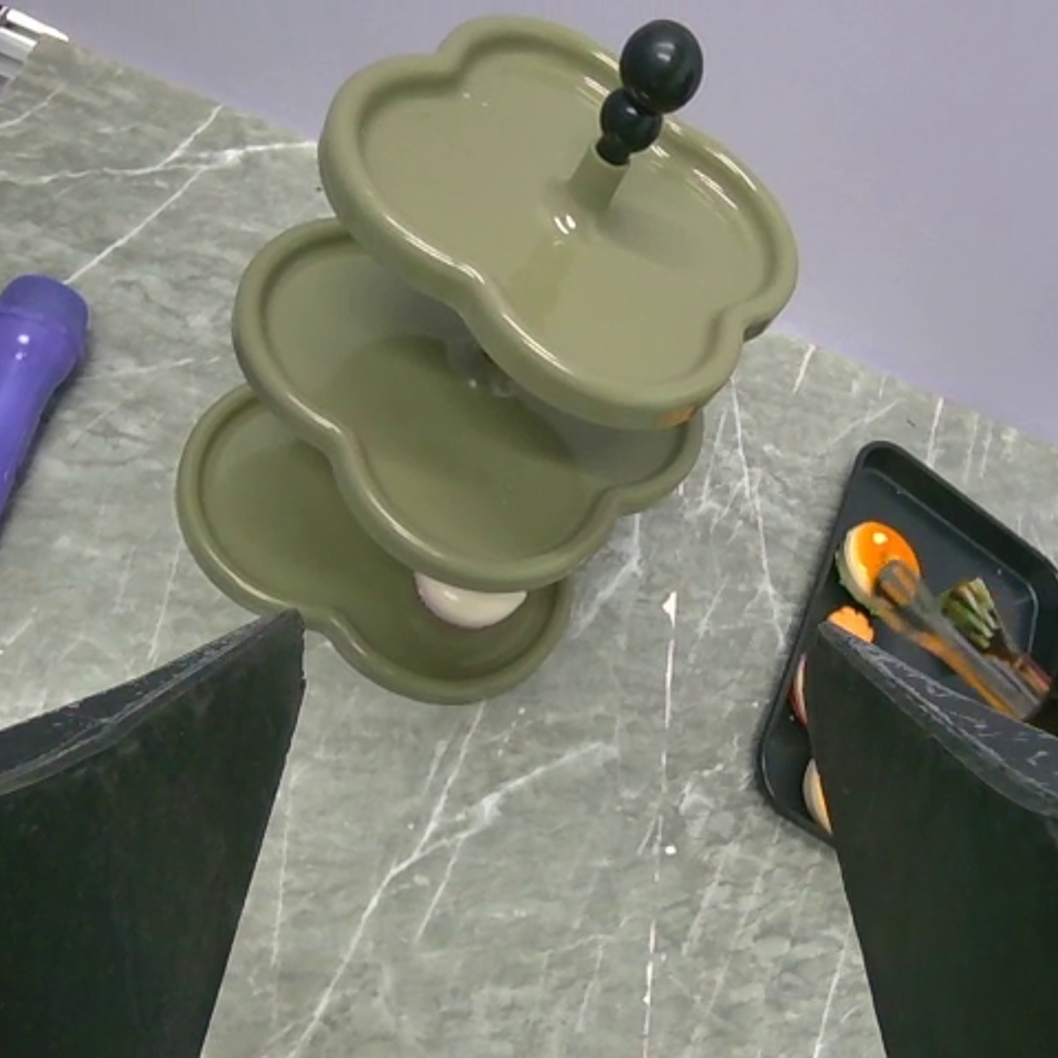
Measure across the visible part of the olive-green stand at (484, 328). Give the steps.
True span ≈ 23.1 cm
Opposite edges: (303, 226), (700, 451)
Span in the image = √((700 − 303)² + (451 − 226)²) = 456 px
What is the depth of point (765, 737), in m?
0.59
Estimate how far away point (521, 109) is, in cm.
36.2
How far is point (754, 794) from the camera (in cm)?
57.9
